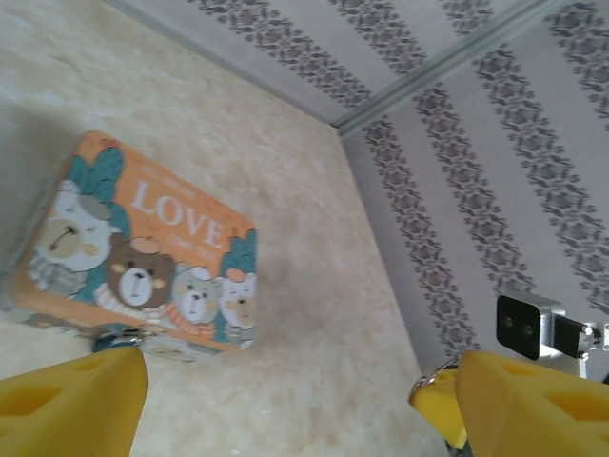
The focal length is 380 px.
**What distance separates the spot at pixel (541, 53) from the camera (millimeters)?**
695 millimeters

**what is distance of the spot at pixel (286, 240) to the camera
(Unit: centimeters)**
54.1 centimeters

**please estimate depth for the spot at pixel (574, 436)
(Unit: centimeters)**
5.7 centimeters

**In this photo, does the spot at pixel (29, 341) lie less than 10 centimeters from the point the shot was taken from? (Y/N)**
N

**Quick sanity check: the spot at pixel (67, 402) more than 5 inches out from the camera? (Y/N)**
N

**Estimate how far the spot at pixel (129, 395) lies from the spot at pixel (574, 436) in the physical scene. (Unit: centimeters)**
8.7 centimeters

